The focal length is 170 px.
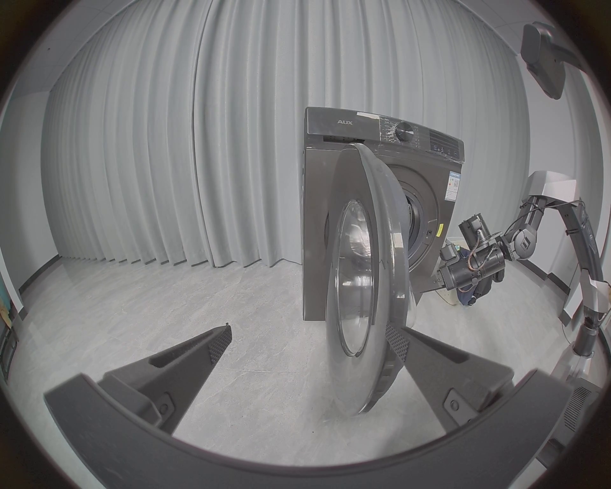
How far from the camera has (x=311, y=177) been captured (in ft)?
1.534

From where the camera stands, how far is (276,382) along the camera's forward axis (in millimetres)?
486

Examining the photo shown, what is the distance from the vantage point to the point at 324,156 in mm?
439

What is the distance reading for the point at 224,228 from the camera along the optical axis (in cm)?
107.6

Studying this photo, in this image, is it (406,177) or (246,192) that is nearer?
(406,177)

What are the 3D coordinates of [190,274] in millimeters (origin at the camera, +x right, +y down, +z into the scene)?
(-830, 225, 1044)

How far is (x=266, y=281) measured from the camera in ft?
3.360

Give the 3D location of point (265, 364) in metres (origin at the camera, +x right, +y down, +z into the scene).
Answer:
(-0.153, 0.469, 0.551)

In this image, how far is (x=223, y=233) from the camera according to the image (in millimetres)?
1082

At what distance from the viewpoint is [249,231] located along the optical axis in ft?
3.597

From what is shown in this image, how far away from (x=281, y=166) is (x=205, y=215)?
56.7 centimetres

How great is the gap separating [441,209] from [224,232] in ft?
4.009

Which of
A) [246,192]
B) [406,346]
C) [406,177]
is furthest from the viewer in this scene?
[246,192]

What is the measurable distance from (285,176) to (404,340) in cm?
98.8

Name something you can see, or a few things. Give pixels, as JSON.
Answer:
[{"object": "door", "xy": [382, 211]}]

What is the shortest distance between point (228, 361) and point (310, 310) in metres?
0.405

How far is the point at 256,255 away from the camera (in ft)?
3.915

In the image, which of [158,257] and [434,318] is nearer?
[434,318]
